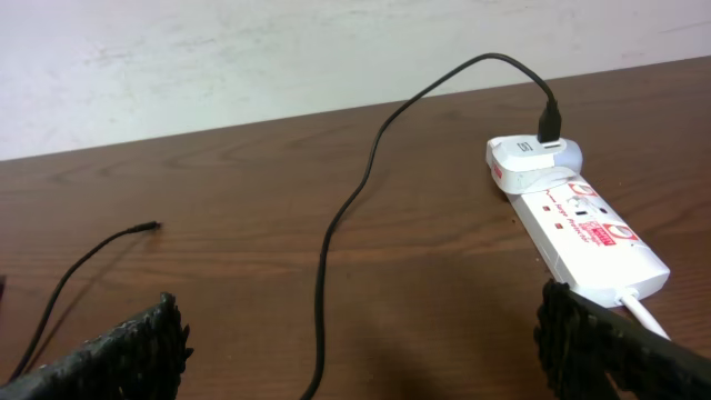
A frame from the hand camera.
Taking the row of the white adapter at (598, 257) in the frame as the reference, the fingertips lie below it.
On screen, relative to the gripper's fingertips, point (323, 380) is lower.
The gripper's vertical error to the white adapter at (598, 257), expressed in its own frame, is 3 in down.
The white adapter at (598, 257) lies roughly 9 in from the fingertips.
